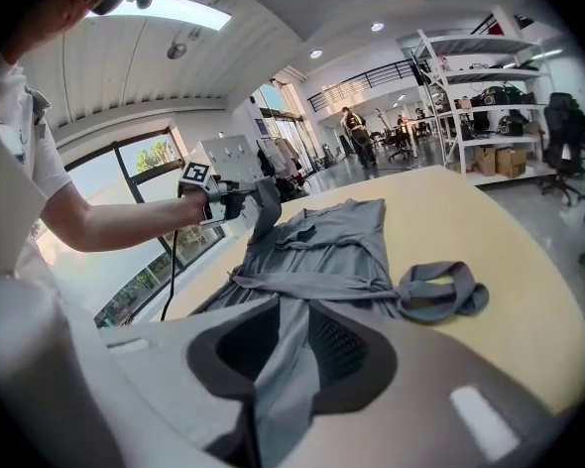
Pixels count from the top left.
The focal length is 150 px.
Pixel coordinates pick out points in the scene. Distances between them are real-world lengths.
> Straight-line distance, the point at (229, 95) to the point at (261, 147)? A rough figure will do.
Roughly 130cm.
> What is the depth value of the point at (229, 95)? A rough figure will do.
The camera is 222cm from the point at (229, 95).
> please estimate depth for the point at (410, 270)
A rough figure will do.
The point at (410, 270) sits about 19cm away.
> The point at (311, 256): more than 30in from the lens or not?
No.
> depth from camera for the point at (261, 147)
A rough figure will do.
Estimated at 287cm.
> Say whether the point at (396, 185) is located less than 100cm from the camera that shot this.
Yes.
